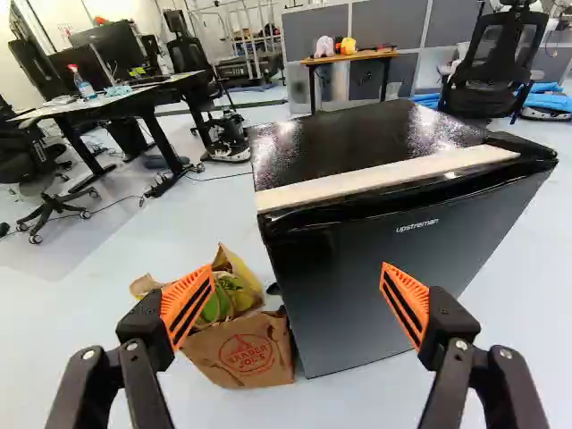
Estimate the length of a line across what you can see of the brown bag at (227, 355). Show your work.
Physical size ≈ 31.4 cm
Opposite edges: (193, 362), (290, 345)
Size in pixels = √((290 − 193)² + (362 − 345)²) = 98 px
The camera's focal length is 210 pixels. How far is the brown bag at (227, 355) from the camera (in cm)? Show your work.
Distance from the camera = focal length × physical size ÷ size in pixels = 210 × 31.4 ÷ 98 = 67.3 cm
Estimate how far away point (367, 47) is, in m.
2.50
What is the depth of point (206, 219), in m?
1.55
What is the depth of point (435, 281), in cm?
45.5
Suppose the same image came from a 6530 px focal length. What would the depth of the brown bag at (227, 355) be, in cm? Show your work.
Distance from the camera = focal length × physical size ÷ size in pixels = 6530 × 31.4 ÷ 98 = 2092.3 cm
